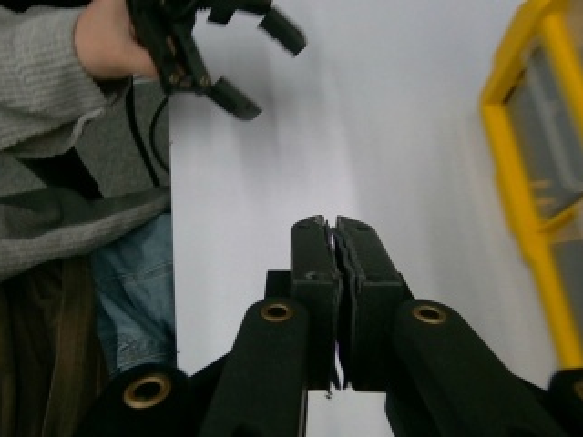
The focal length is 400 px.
[INFO] pixel (x=423, y=274) depth from viewpoint: 0.329 m.
[INFO] spatial distance pixel (x=31, y=99) to pixel (x=423, y=274): 0.371 m.
[INFO] depth of pixel (x=143, y=75): 0.321 m.
[INFO] range offset pixel (x=104, y=119) behind pixel (x=31, y=99): 0.917 m.
[INFO] distance camera to pixel (x=378, y=99): 0.399 m.
[INFO] pixel (x=64, y=272) distance from viewpoint: 0.425 m.
[INFO] viewer distance to pixel (x=234, y=230): 0.363 m.
